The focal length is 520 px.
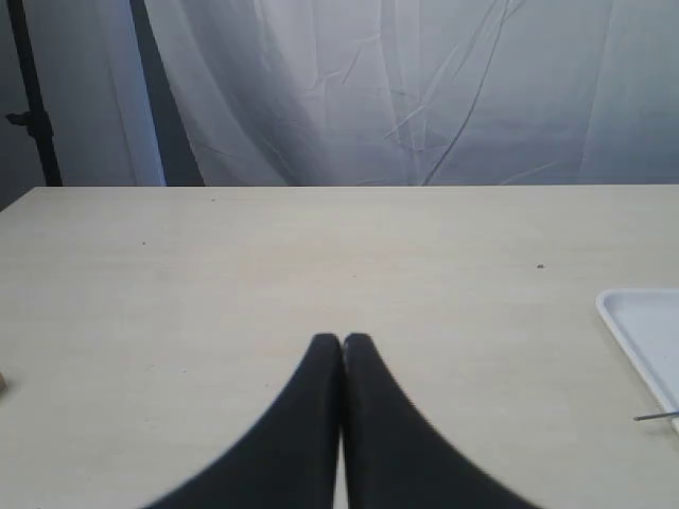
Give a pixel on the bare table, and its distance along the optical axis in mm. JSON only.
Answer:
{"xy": [211, 277], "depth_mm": 503}

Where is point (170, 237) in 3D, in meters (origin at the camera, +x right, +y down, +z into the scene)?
(-0.184, 0.007, 0.575)

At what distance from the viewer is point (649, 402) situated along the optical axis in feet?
1.17

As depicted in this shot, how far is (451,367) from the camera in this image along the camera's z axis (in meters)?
0.39

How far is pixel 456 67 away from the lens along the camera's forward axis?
74.1 cm

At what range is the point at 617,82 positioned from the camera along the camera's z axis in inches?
28.94

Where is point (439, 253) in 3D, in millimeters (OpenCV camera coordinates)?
(105, 24, 537)

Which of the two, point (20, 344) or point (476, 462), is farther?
point (20, 344)

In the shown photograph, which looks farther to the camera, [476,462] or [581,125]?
[581,125]

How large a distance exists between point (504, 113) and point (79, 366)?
63.7 cm

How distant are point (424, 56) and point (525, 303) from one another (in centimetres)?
41.8

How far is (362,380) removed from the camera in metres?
0.09

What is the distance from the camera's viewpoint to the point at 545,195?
661 millimetres

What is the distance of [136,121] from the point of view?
937 millimetres

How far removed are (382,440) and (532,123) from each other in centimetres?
77.6

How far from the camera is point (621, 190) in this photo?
67.0 cm

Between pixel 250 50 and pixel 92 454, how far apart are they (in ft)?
1.99

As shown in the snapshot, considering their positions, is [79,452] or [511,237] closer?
[79,452]
